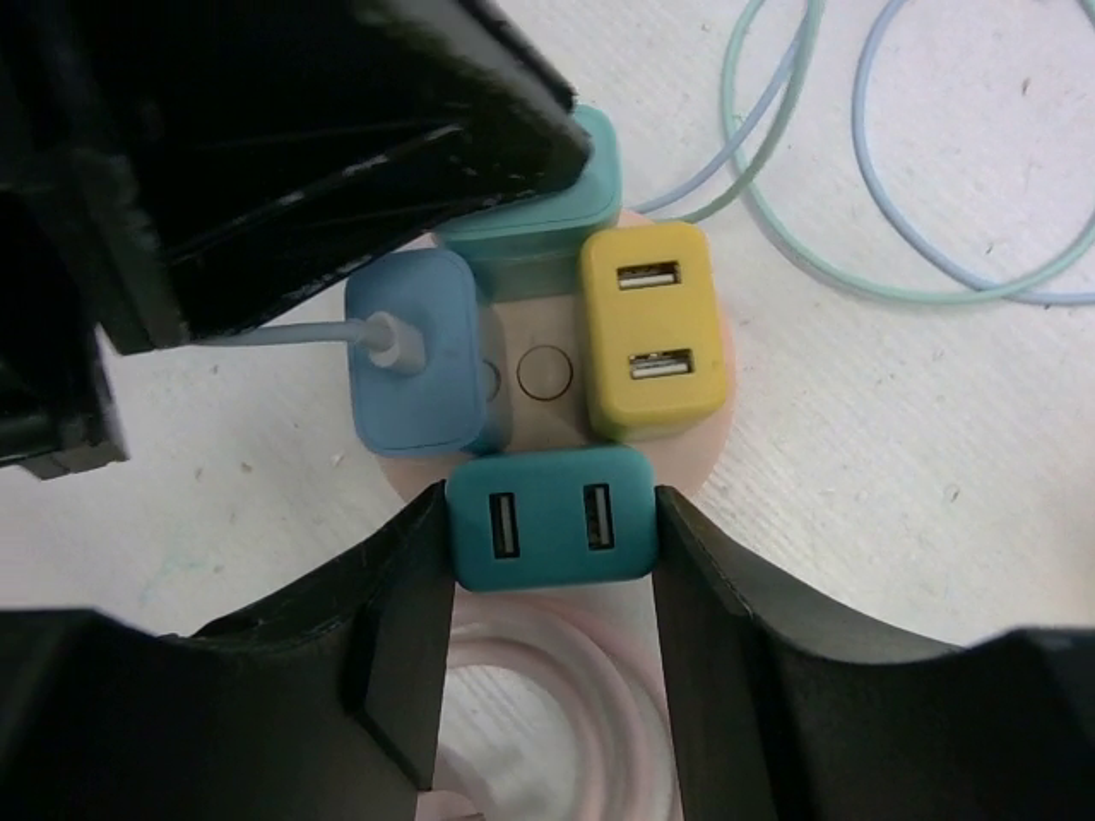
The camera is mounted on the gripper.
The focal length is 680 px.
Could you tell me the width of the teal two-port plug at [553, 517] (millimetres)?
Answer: about 26 millimetres
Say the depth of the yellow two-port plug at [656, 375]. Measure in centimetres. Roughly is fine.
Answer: about 14 centimetres
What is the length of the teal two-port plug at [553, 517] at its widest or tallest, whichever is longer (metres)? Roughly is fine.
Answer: about 0.04 metres
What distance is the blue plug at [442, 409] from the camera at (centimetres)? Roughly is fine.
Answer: about 14 centimetres
